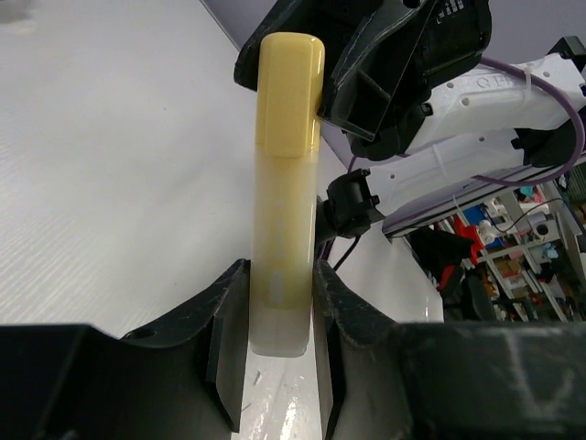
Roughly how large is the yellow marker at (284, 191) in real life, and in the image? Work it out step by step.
Real size ≈ 11.6 cm
Opposite edges: (275, 356), (293, 33)
Size in pixels = sqrt((293 - 275)^2 + (356 - 33)^2) = 324 px
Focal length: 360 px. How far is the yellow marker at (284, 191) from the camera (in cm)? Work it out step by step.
Depth = focal length * real size / size in pixels = 360 * 11.6 / 324 = 12.9 cm
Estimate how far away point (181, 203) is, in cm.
43.4
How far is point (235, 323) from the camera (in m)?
0.102
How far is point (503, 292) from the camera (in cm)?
362.9
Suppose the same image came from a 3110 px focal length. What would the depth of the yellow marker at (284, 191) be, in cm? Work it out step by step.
Depth = focal length * real size / size in pixels = 3110 * 11.6 / 324 = 111.3 cm
